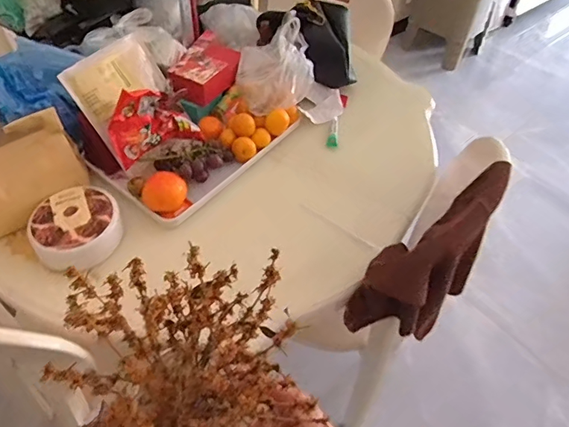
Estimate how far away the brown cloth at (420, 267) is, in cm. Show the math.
Endpoints: (497, 161), (360, 329)
Actual span: about 35.4 cm
Apparent span = sqrt((497 - 360)^2 + (329 - 161)^2) = 217 px
Focal length: about 460 px
Distance from the camera = focal length * actual span / apparent span = 460 * 35.4 / 217 = 75.0 cm
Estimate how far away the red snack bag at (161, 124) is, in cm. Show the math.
Endpoints: (117, 159), (197, 125)
Actual span: about 15.6 cm
Apparent span = sqrt((197 - 117)^2 + (159 - 125)^2) = 87 px
Distance from the camera = focal length * actual span / apparent span = 460 * 15.6 / 87 = 82.5 cm
